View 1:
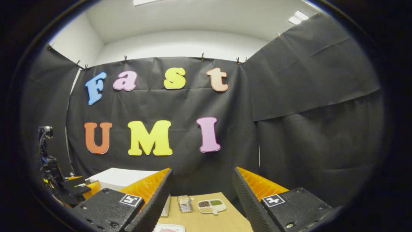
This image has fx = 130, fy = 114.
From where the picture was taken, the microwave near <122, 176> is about 20.3 inches away.
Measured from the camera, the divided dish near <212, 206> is 21.8 inches away.
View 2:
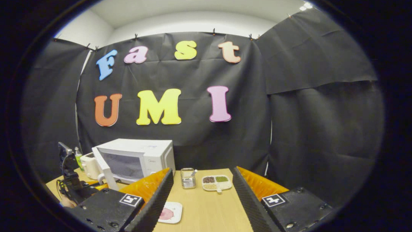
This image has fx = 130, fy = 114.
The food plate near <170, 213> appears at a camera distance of 12.5 inches.
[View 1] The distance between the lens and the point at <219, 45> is 60.1 inches.
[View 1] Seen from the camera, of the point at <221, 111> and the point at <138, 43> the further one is the point at <138, 43>.
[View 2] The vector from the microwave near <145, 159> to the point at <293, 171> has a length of 37.1 inches.
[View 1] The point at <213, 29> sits 63.8 inches from the camera.
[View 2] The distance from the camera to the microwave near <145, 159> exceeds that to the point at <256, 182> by 14.1 inches.
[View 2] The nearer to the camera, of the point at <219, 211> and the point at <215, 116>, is the point at <219, 211>.
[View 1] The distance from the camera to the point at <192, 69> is 43.8 inches.
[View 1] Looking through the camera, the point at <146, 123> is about 35.0 inches away.
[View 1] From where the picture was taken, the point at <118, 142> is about 30.7 inches away.
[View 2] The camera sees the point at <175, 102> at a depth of 35.8 inches.
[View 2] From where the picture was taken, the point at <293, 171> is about 24.7 inches away.
